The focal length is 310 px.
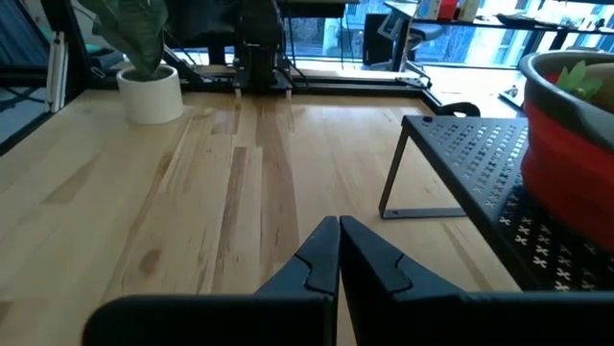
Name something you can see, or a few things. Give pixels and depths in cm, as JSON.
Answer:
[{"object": "plant pot", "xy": [152, 96], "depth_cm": 51.2}, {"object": "shelf", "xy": [477, 159], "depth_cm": 25.8}]

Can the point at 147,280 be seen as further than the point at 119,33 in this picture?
No

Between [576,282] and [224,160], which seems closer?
[576,282]

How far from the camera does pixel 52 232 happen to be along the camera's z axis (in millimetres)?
331

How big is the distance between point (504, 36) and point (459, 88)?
0.89 metres

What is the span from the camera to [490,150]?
0.27m

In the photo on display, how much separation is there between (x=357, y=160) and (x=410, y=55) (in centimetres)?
336.3

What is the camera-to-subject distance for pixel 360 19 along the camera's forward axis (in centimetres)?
331.5

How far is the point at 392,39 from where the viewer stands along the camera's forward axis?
3.03 m

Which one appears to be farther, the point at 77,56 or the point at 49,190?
the point at 77,56

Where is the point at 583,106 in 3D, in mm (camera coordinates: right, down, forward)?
(124, -31, 141)

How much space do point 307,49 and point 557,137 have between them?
3.53 meters

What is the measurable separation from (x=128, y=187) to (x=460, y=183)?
38.6 cm

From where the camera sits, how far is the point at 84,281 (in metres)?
0.29

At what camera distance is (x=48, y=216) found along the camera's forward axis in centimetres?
34.8

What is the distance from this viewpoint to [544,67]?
0.22m

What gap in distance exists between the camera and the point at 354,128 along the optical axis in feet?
1.92

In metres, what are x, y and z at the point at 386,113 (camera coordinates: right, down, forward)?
(0.151, -0.123, 0.648)
